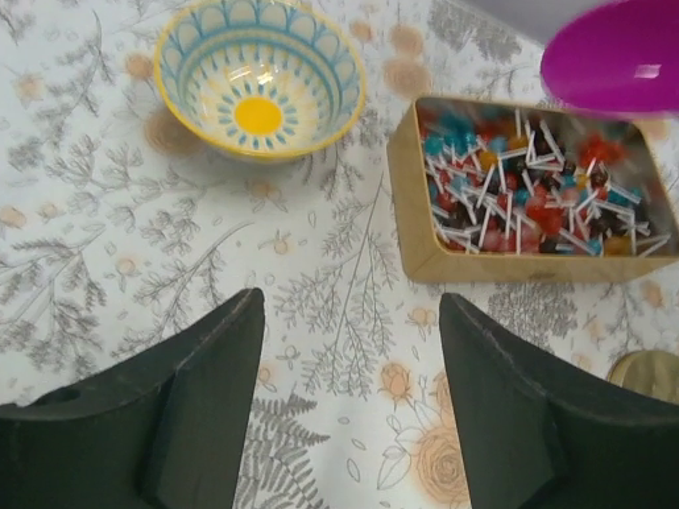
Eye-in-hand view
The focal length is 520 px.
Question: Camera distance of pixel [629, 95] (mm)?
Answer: 236 mm.

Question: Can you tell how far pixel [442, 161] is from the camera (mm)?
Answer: 353 mm.

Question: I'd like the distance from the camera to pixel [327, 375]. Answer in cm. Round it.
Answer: 30 cm.

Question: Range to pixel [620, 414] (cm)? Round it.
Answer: 6 cm.

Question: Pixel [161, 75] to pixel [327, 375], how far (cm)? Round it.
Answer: 19 cm.

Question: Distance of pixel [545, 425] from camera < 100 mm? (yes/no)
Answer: Yes.

